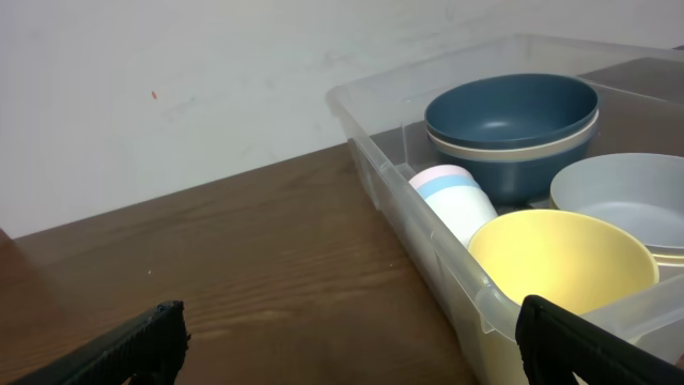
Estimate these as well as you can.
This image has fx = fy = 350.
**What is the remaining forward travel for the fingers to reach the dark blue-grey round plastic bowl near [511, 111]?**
~35.0 centimeters

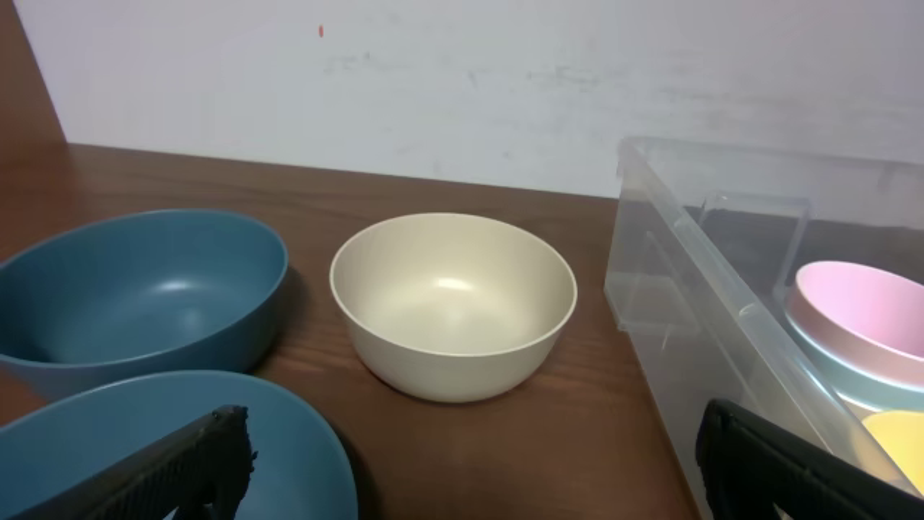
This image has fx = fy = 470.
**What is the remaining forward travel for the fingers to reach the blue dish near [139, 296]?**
~23.7 centimeters

